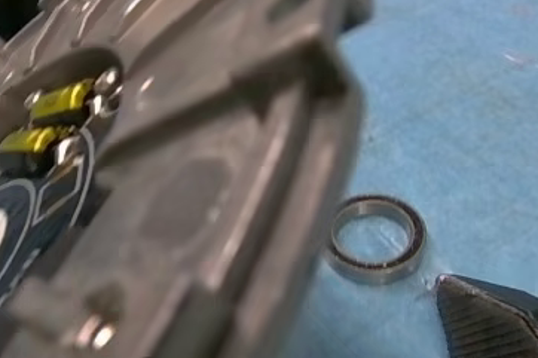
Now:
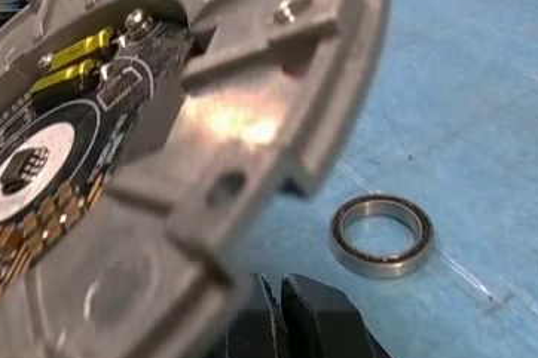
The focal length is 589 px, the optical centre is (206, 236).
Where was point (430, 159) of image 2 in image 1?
[390, 141]
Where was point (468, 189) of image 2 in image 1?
[423, 172]
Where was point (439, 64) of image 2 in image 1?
[415, 41]
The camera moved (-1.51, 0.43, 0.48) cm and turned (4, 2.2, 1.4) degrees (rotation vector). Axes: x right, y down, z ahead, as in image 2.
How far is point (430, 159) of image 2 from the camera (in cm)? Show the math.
Same point in image 1: (390, 141)
Lens distortion: small
With the camera's turn undone = (390, 141) rotated by (-4, -2.2, -1.4) degrees = (362, 180)
Disparity in x = 362 - 430 = -68 px
Pixels from centre = 362 - 206 = 156 px
Depth = (focal length * move right - pixels from centre * move ahead) / disparity = (589 * (-1.51) - 156 * 0.48) / (-68) = (-889.39 - 74.88) / (-68) = -964.27 / (-68) = 14.2 cm
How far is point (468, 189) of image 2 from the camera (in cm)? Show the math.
Same point in image 1: (423, 172)
Lens distortion: small
With the camera's turn undone = (423, 172) rotated by (-4, -2.2, -1.4) degrees = (395, 209)
Disparity in x = 395 - 468 = -73 px
Pixels from centre = 395 - 206 = 189 px
Depth = (focal length * move right - pixels from centre * move ahead) / disparity = (589 * (-1.51) - 189 * 0.48) / (-73) = (-889.39 - 90.72) / (-73) = -980.11 / (-73) = 13.4 cm
